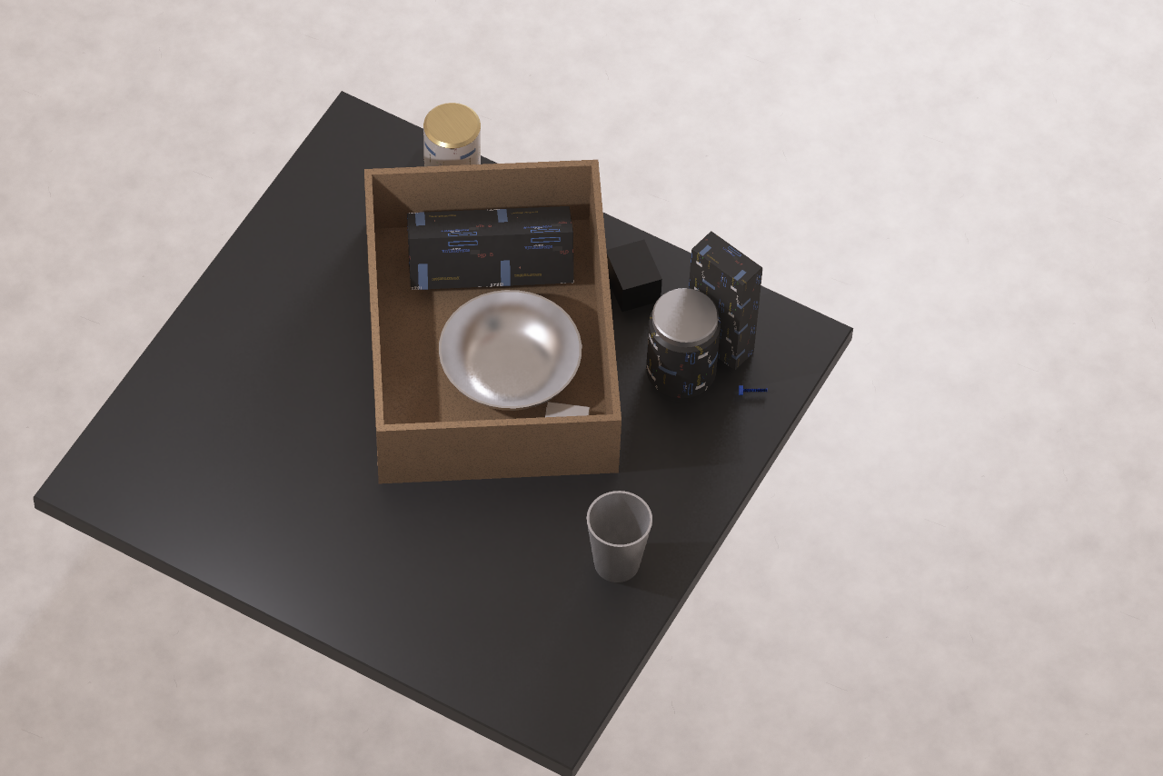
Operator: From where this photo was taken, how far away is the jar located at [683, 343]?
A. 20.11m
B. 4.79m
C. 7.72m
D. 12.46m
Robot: B
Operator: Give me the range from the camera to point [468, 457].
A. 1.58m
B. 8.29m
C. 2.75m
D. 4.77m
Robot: D
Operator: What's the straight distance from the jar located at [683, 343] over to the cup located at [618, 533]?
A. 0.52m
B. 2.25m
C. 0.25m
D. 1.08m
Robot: C
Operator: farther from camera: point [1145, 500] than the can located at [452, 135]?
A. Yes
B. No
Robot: A
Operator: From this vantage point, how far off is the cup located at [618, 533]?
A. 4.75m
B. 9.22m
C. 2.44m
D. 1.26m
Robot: A
